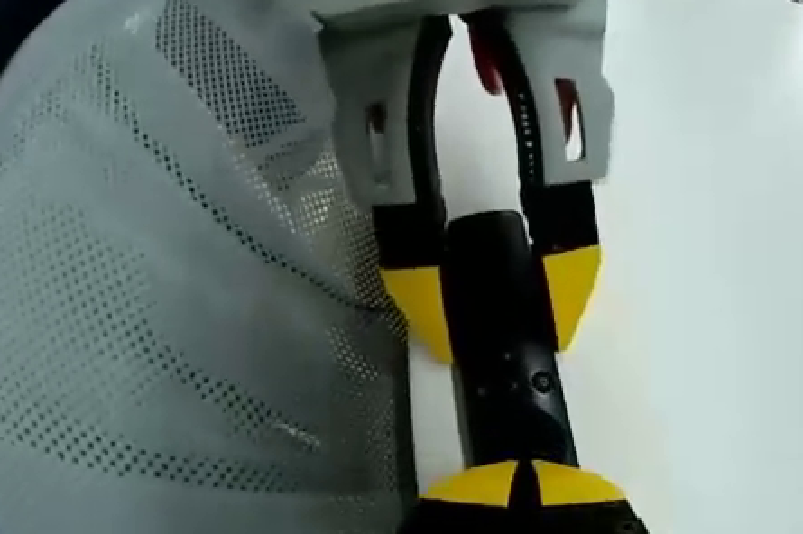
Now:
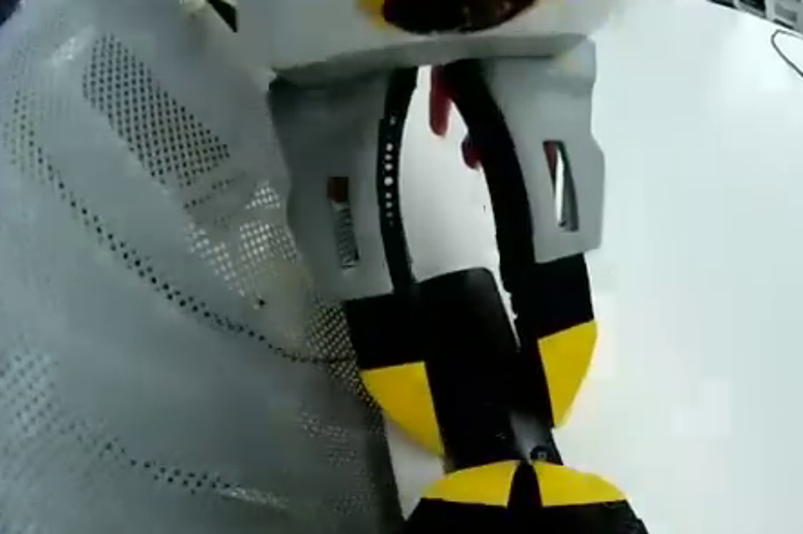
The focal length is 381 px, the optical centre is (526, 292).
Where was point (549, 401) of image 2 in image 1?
[554, 324]
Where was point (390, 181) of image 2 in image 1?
[420, 110]
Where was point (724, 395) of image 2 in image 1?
[739, 358]
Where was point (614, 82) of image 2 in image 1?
[662, 59]
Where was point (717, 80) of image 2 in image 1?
[767, 66]
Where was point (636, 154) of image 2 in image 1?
[675, 124]
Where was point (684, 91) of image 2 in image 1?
[732, 72]
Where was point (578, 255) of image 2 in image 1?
[585, 182]
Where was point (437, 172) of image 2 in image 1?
[483, 129]
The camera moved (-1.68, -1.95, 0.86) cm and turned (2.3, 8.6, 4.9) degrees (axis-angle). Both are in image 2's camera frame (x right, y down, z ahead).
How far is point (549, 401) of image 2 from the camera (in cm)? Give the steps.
In image 1: (554, 324)
Lens distortion: small
Corrected for the turn = (554, 324) rotated by (-2.3, -8.6, -4.9) degrees = (500, 339)
Parallax in y = 339 - 401 = -62 px
Pixels from centre = 339 - 292 = 47 px
Depth = (focal length * move down - pixels from centre * move ahead) / parallax = (381 * (-1.95) - 47 * 0.86) / (-62) = (-742.95 - 40.42) / (-62) = -783.37 / (-62) = 12.6 cm
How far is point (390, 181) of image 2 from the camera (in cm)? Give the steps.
In image 1: (420, 110)
Lens distortion: too large to triangulate
Depth by eye ~ 9.2 cm
